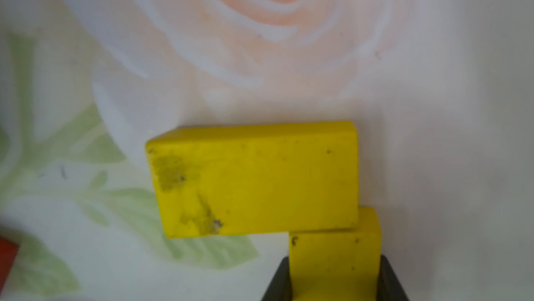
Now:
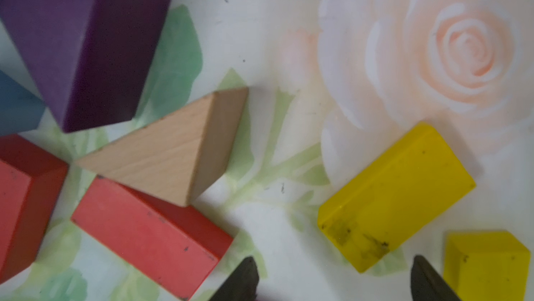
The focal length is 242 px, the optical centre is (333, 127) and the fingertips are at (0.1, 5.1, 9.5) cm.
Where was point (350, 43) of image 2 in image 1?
out of view
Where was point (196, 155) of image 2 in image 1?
out of view
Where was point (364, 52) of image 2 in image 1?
out of view
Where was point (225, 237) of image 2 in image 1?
[6, 246]
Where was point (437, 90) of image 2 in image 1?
[238, 11]
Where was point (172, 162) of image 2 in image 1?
out of view
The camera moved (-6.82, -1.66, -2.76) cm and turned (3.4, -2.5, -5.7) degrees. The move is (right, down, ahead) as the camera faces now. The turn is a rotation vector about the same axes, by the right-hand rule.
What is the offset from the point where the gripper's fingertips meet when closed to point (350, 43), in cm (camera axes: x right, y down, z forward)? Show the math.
Same point in image 1: out of view, so can't triangulate
Estimated depth ≈ 10.3 cm
Right of the camera ≈ 0.7 cm
Down from the camera ≈ -3.3 cm
From the fingertips = (right, down, depth) - fingertips = (0.7, -3.3, 10.3) - (0.1, 5.1, 9.5) = (0.6, -8.4, 0.8) cm
Between the fingers? no
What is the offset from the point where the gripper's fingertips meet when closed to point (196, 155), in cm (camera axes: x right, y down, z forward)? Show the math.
Same point in image 1: out of view, so can't triangulate
Estimated depth ≈ 8.5 cm
Right of the camera = (x - centre x) × depth / focal length = (196 - 333) × 8.5 / 242 = -4.8 cm
Down from the camera = (y - centre y) × depth / focal length = (155 - 127) × 8.5 / 242 = 1.0 cm
From the fingertips = (right, down, depth) - fingertips = (-4.8, 1.0, 8.5) - (0.1, 5.1, 9.5) = (-4.9, -4.1, -1.0) cm
Between the fingers? no
